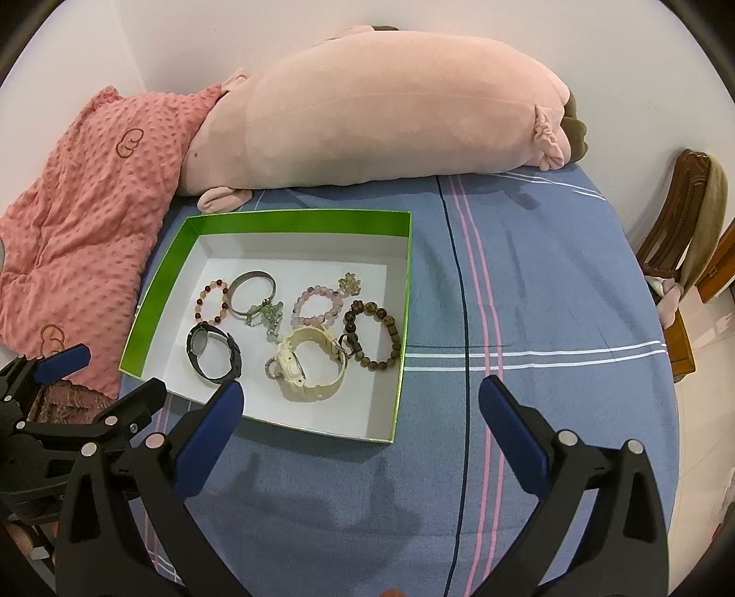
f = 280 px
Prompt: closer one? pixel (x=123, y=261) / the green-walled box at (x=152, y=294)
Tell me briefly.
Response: The nearer one is the green-walled box at (x=152, y=294).

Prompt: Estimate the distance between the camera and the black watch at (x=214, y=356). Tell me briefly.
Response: I'd say 0.278 metres.

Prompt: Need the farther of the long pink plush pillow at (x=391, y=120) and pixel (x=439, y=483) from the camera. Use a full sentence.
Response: The farther one is the long pink plush pillow at (x=391, y=120).

